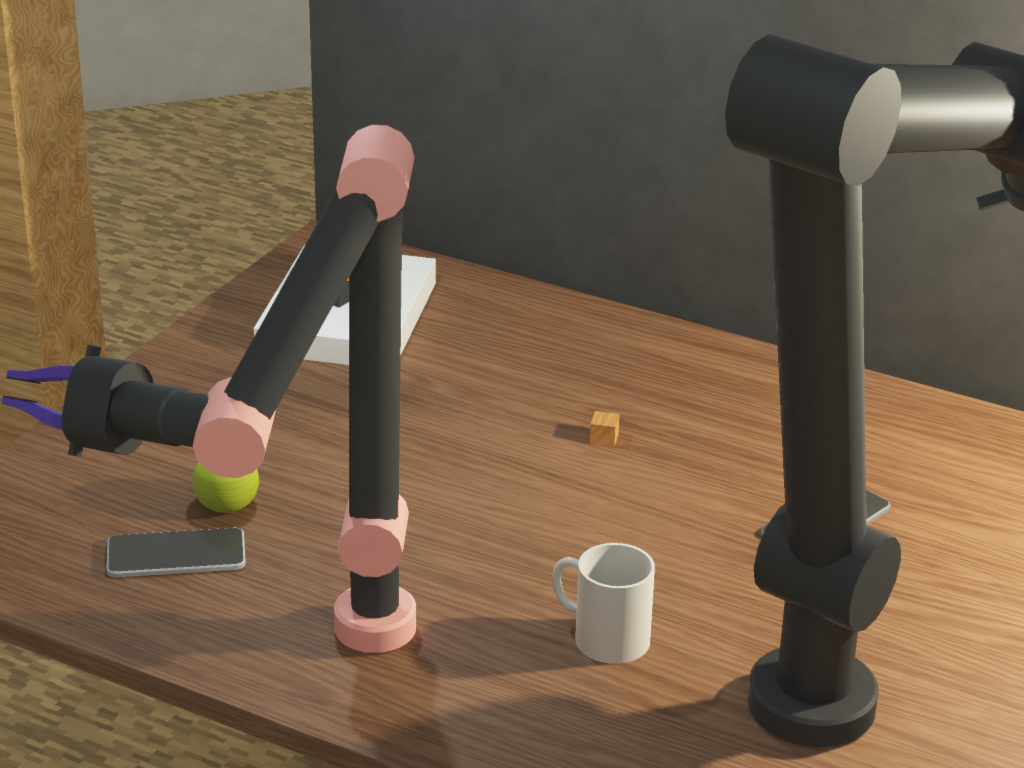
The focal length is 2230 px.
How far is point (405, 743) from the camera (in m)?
2.236
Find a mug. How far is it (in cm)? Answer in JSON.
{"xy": [610, 601], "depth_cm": 230.9}
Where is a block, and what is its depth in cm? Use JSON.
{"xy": [604, 429], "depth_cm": 269.7}
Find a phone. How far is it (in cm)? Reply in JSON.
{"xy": [175, 552], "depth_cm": 249.3}
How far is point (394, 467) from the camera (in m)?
2.267
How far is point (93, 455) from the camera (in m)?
2.673
